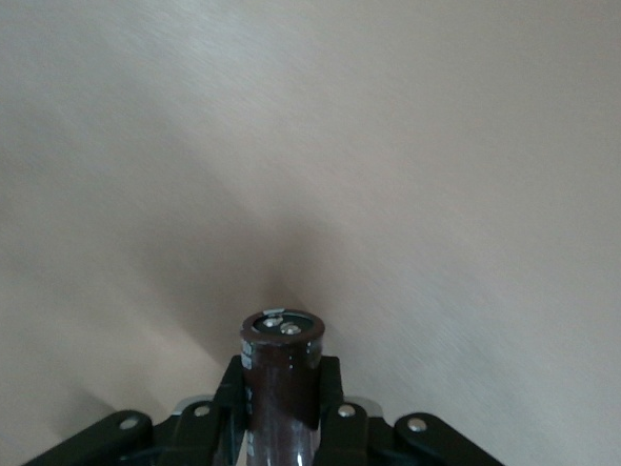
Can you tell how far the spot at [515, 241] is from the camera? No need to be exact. 17 cm
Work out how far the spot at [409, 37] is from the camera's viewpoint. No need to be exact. 16 cm
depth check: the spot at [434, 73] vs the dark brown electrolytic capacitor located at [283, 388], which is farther The spot at [434, 73]
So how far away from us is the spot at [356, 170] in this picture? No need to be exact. 16 cm
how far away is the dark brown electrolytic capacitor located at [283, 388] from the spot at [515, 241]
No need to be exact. 11 cm
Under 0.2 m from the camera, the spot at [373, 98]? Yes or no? Yes
